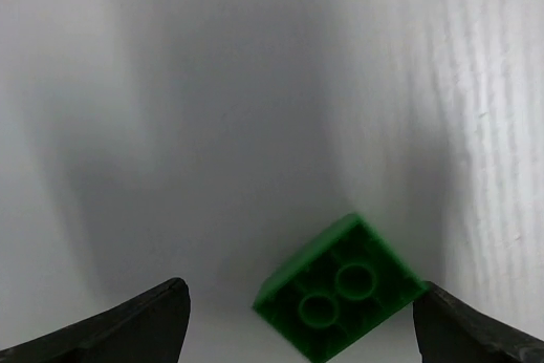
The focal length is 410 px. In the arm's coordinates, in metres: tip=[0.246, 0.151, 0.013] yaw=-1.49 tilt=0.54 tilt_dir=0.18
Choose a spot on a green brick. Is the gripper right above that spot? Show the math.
Green brick: pixel (346, 281)
Spot straight below the gripper: (299, 289)
Offset right in the image ≈ 0.017 m
Offset up in the image ≈ 0.011 m
Image right, in the arm's axes = (cos(yaw), sin(yaw)) = (cos(-1.49), sin(-1.49)) = (0.081, -0.997)
Image up, in the arm's axes = (-sin(yaw), cos(yaw)) = (0.997, 0.081)
Move = offset right × image right + offset up × image up = 0.017 × (0.081, -0.997) + 0.011 × (0.997, 0.081) = (0.012, -0.016) m
New position = tip + move = (0.246, 0.151) + (0.012, -0.016) = (0.258, 0.135) m
Distance to move = √(0.012² + (-0.016)²) = 0.02000 m
Lined up (within 0.02 m)? 0.02000 ≥ 0.02, so no
